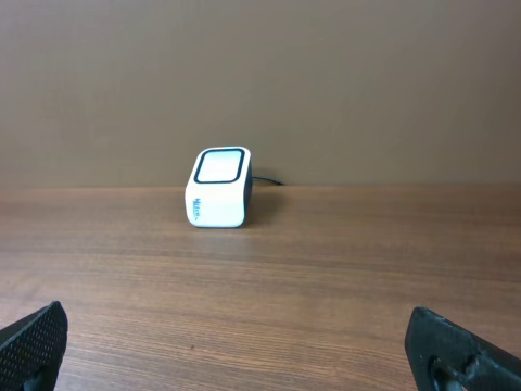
- left/right shift for the white barcode scanner: 0.027 meters left
- remaining TCP advance to the white barcode scanner: 0.403 meters
